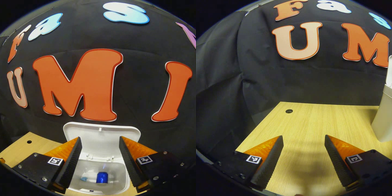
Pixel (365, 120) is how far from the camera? 353 mm
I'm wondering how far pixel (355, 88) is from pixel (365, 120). 224 mm
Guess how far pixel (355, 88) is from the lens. 413 mm
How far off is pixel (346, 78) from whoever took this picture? 415 mm
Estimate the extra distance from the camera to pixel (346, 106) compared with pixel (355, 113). 89 mm
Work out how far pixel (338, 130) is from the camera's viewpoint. 342 mm
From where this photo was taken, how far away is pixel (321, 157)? 219 mm
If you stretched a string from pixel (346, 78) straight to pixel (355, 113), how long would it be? 251 mm
